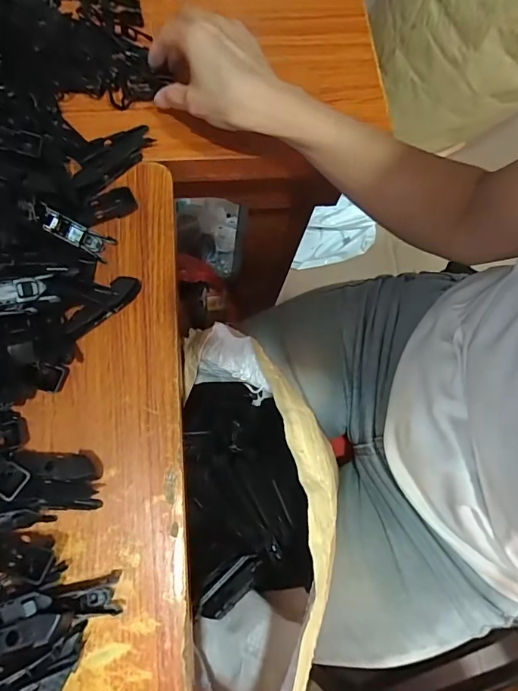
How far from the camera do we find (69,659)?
24.6 cm

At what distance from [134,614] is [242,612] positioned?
0.140 m

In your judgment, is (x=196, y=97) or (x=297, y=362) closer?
(x=196, y=97)

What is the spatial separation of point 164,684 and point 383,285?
0.385m

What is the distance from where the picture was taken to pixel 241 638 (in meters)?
0.367

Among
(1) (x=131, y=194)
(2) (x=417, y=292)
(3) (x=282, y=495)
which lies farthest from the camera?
(2) (x=417, y=292)

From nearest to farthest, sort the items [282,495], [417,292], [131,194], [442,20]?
[131,194] → [282,495] → [417,292] → [442,20]

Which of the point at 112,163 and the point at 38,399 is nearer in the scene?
the point at 38,399

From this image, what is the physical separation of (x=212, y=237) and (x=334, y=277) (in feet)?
1.014

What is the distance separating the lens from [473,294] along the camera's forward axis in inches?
14.89

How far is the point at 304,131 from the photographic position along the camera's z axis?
0.312 meters

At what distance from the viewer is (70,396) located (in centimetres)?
30.2

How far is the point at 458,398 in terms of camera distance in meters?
0.321

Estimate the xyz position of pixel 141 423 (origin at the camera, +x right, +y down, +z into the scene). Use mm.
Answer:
(-85, 55, 301)

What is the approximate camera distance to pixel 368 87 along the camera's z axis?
1.300 feet

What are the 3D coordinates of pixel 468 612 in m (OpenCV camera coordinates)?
(0.178, 0.229, 0.390)

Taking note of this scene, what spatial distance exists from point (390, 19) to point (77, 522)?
0.937 metres

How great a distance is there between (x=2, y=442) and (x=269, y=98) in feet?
1.005

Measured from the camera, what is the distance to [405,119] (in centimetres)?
86.4

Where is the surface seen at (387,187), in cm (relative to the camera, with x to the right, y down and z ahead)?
(10.0, -12.5, 34.1)

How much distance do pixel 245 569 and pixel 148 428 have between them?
17.9cm

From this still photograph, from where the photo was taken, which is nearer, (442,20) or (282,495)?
(282,495)

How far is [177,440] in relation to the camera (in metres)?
0.303
